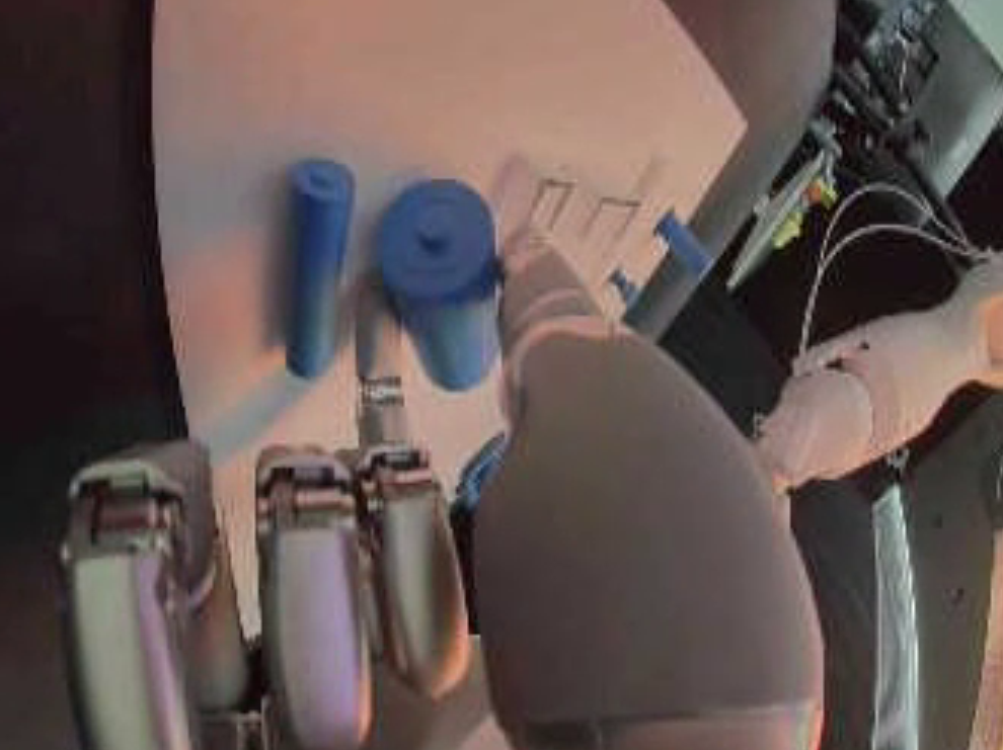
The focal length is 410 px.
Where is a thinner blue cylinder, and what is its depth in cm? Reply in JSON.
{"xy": [320, 192], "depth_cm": 7.7}
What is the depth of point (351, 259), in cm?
11.7
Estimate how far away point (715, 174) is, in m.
0.295
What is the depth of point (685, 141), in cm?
20.7
